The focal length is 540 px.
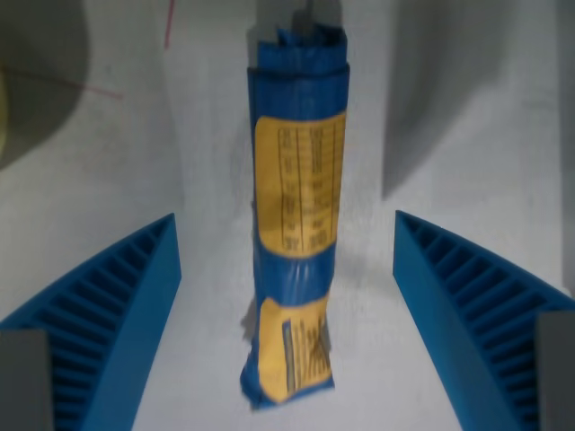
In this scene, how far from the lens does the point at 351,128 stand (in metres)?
0.211

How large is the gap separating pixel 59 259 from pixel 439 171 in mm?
163

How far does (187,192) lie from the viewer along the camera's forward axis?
0.726 ft

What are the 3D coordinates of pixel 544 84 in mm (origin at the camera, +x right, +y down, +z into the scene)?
(95, -51, 205)

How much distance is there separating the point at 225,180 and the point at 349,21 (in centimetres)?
7.6

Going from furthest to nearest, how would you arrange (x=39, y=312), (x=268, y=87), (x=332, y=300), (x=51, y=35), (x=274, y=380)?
(x=332, y=300), (x=274, y=380), (x=51, y=35), (x=268, y=87), (x=39, y=312)

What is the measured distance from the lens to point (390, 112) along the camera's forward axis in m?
0.209

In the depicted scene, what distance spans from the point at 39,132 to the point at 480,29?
16.9cm

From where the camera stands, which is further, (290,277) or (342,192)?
(342,192)

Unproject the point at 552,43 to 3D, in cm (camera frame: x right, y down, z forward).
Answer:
(9.5, -6.5, 19.9)

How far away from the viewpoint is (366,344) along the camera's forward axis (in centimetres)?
25.2

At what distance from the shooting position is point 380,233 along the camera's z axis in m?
0.229

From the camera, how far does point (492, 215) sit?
22.6 cm

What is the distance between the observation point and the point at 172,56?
0.655 feet

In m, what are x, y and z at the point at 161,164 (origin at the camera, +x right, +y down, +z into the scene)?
(-0.051, -0.022, 0.216)

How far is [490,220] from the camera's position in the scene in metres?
0.227

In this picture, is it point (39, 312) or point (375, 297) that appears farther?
point (375, 297)

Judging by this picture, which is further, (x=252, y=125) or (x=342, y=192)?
(x=342, y=192)

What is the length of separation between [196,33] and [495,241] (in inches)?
5.79

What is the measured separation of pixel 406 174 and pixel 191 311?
11.2 centimetres

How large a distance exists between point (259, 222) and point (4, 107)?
0.341 ft

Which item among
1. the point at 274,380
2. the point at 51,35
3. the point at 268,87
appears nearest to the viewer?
the point at 268,87

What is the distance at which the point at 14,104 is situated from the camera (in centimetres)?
20.6
